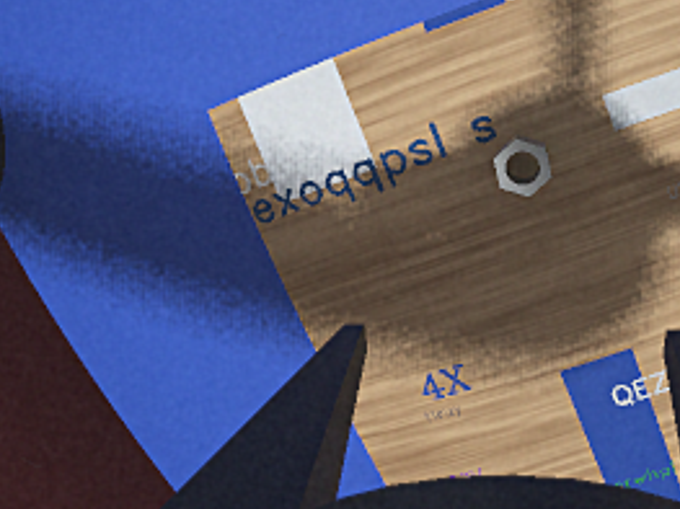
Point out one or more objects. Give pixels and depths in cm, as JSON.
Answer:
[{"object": "nut", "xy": [515, 182], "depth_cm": 28.2}]

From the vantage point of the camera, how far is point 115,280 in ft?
1.147

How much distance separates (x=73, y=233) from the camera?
0.347 metres

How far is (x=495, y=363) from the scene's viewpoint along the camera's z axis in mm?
318

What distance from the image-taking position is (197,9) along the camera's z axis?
11.77 inches

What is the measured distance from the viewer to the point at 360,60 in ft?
0.950

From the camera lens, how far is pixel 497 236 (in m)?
0.300

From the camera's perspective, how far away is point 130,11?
0.306m

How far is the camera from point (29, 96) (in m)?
0.331
